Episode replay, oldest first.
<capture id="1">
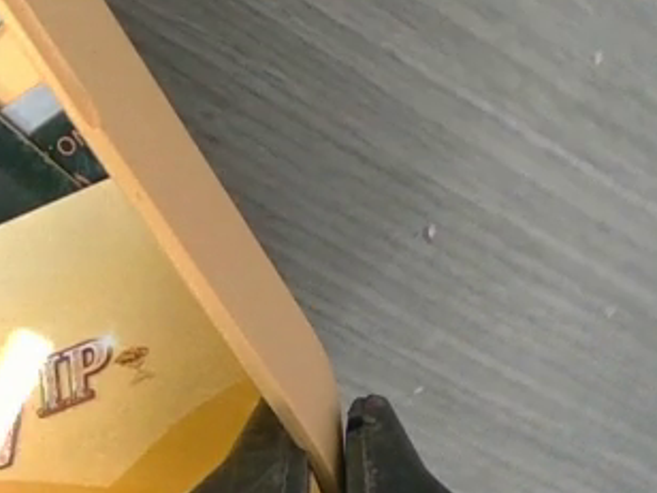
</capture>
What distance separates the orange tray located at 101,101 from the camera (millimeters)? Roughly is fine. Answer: Approx. 106 mm
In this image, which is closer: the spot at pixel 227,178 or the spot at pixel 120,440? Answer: The spot at pixel 120,440
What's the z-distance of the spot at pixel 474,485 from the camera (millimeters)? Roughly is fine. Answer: Approx. 208 mm
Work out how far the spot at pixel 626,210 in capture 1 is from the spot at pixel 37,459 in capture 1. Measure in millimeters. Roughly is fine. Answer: Approx. 130 mm
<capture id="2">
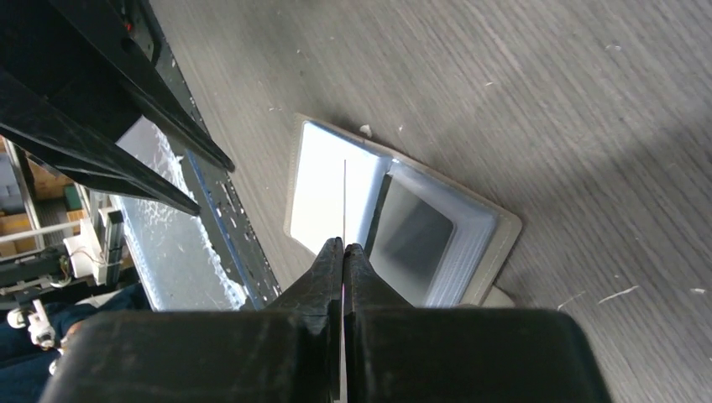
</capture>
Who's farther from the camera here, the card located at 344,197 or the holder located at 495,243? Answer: The card
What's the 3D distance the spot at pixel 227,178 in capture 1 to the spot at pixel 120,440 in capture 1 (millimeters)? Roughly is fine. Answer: Approx. 62 mm
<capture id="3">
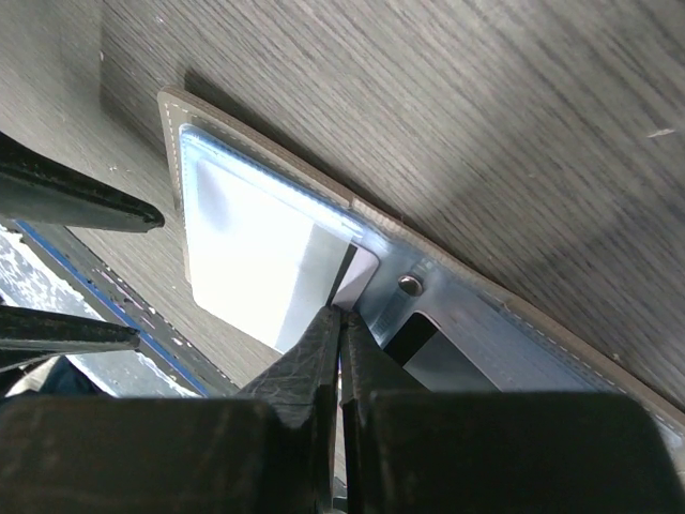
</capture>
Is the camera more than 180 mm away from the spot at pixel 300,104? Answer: No
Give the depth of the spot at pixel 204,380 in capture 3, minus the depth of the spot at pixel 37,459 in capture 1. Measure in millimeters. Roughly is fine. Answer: 177 mm
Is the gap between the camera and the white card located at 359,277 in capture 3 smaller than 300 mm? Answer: Yes
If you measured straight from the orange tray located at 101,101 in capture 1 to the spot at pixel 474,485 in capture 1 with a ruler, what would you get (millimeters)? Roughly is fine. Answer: Approx. 138 mm
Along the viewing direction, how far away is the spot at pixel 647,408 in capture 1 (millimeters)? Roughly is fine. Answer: Approx. 209 mm
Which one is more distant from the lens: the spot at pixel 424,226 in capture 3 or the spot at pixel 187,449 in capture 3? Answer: The spot at pixel 424,226 in capture 3
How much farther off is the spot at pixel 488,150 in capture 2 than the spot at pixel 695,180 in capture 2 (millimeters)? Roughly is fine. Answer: Approx. 51 mm
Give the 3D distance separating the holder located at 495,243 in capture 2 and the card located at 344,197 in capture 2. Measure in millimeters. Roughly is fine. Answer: Approx. 97 mm
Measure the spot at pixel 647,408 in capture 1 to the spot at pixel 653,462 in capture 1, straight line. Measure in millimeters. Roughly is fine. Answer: Approx. 14 mm
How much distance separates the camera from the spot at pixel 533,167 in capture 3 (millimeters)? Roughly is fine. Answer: Approx. 82 mm
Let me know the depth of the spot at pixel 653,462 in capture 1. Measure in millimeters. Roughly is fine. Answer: Approx. 211 mm
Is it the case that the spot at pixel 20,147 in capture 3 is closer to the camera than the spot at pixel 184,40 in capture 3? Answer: No
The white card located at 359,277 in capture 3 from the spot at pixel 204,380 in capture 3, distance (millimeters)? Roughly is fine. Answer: Approx. 244 mm
